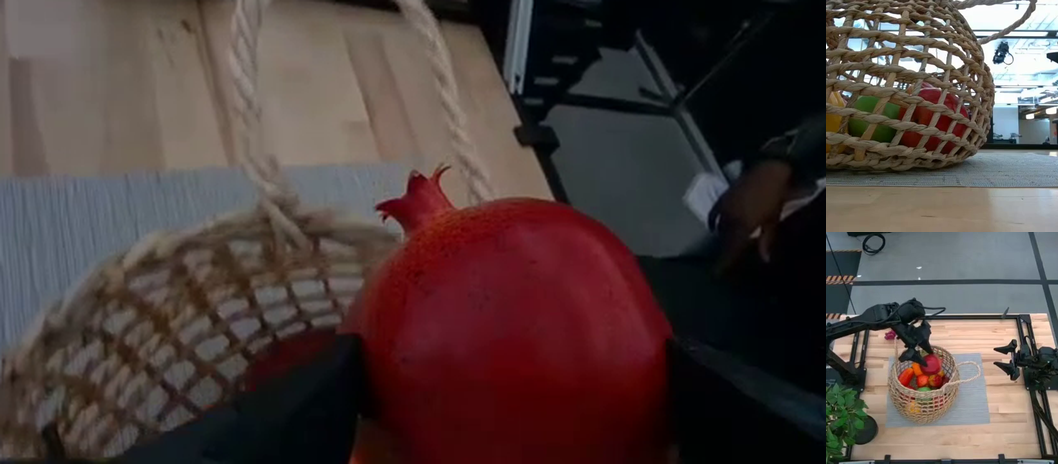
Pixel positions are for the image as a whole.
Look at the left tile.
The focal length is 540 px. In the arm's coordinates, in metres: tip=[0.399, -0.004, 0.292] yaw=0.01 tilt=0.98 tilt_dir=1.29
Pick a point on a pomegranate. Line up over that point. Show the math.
Pomegranate: at (508, 373)
Where the gripper would land: (521, 365)
Offset right in the picture: about -0.010 m
Offset up in the picture: about -0.008 m
Picture right, in the arm's axes = (cos(yaw), sin(yaw)) = (cos(0.01), sin(0.01)) = (1.000, 0.010)
Picture up, in the arm's axes = (-sin(yaw), cos(yaw)) = (-0.010, 1.000)
Move = offset right * picture right + offset up * picture up = -0.010 * (1.000, 0.010) + (-0.008) * (-0.010, 1.000) = (-0.010, -0.008) m
Goal = tip + move = (0.399, -0.004) + (-0.010, -0.008) = (0.389, -0.012) m
Distance to move = sqrt((-0.010)^2 + (-0.008)^2) = 0.013 m
Lined up before moving (within 0.02 m)? 0.013 < 0.02, so yes
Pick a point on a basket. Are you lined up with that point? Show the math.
Basket: at (135, 326)
Where the gripper would land: (521, 365)
Offset right in the picture: about -0.111 m
Offset up in the picture: about 0.075 m
Picture right, in the arm's axes = (cos(yaw), sin(yaw)) = (cos(0.01), sin(0.01)) = (1.000, 0.010)
Picture up, in the arm's axes = (-sin(yaw), cos(yaw)) = (-0.010, 1.000)
Move = offset right * picture right + offset up * picture up = -0.111 * (1.000, 0.010) + 0.075 * (-0.010, 1.000) = (-0.112, 0.074) m
Goal = tip + move = (0.399, -0.004) + (-0.112, 0.074) = (0.287, 0.070) m
Distance to move = sqrt((-0.112)^2 + 0.074^2) = 0.134 m
Lined up (within 0.02 m)? 0.134 >= 0.02, so no
